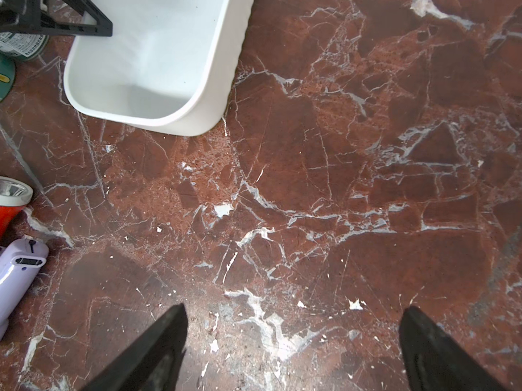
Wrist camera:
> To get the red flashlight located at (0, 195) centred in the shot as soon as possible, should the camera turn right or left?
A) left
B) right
A)
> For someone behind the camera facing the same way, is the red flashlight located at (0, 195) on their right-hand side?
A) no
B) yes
A)
